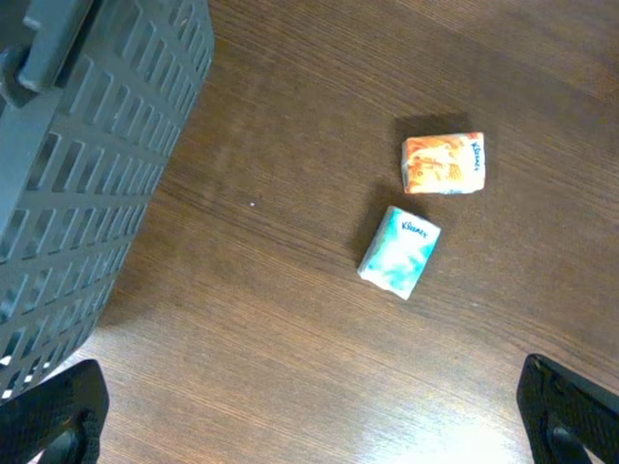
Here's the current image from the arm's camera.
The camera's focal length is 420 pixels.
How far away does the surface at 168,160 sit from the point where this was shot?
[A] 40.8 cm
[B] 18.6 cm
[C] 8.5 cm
A
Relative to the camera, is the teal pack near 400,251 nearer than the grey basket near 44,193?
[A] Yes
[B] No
B
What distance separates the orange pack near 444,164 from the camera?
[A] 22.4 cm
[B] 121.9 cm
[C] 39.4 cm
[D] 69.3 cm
C
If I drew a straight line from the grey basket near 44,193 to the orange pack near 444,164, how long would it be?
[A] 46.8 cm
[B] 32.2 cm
B
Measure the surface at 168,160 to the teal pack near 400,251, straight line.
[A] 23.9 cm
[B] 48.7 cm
A
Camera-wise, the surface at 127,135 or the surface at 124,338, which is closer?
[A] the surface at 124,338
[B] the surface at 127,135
B
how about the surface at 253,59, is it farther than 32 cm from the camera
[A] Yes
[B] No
A
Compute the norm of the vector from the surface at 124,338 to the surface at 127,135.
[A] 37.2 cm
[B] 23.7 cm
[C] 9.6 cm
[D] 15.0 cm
B
